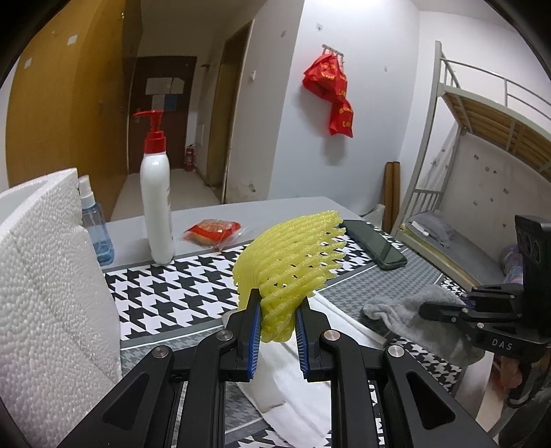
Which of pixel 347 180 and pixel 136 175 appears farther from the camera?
pixel 136 175

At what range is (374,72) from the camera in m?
1.227

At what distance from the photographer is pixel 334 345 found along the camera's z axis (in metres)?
0.072

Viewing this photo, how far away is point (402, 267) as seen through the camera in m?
0.353

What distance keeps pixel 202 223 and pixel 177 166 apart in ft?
11.839

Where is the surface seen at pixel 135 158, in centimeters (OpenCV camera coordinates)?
(-237.9, -136.3, 279.5)

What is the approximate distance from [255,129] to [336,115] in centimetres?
60.6

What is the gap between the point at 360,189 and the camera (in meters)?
1.892

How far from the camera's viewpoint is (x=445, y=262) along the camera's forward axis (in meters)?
1.014

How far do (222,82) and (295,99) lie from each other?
61.55 inches

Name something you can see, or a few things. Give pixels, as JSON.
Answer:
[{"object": "white foam box", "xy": [44, 262]}, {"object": "yellow foam net", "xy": [292, 255]}]

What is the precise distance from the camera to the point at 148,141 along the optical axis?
0.195 m

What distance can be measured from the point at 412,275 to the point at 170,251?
0.409 metres

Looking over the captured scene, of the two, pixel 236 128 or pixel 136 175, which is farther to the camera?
pixel 136 175

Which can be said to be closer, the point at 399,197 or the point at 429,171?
the point at 429,171

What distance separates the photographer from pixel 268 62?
1.139 meters

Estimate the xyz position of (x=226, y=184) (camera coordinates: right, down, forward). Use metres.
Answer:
(-0.521, -0.564, 2.077)

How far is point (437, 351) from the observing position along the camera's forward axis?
144 mm
